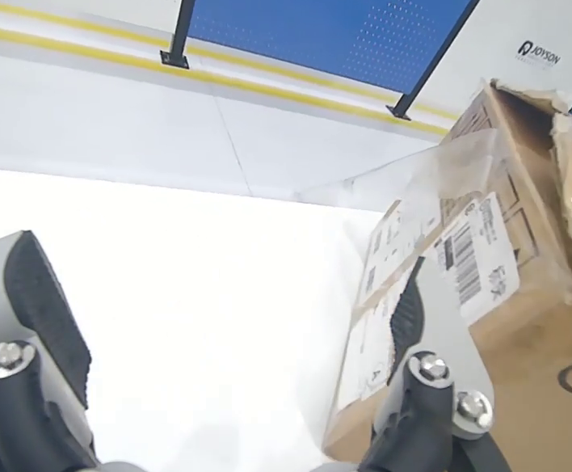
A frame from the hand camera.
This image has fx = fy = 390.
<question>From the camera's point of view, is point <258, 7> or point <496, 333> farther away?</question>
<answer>Point <258, 7></answer>
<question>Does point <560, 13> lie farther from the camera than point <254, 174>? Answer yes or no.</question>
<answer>Yes</answer>
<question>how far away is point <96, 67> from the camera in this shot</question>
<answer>~5.1 feet</answer>
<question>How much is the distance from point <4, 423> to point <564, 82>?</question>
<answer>~11.6 feet</answer>
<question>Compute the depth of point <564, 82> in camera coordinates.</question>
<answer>~9.2 feet</answer>
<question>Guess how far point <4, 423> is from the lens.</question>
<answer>~0.2 feet</answer>
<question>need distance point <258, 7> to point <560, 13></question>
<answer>~5.9 feet</answer>
